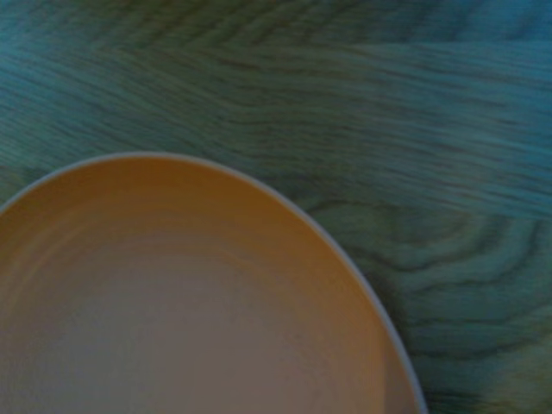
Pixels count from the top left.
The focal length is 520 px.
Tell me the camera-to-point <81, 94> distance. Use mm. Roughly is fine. 213
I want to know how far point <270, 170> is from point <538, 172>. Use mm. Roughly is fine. 84
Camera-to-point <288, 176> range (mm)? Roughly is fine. 177
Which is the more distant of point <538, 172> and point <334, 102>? point <334, 102>
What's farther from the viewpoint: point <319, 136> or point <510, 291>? point <319, 136>
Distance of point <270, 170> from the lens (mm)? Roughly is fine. 180
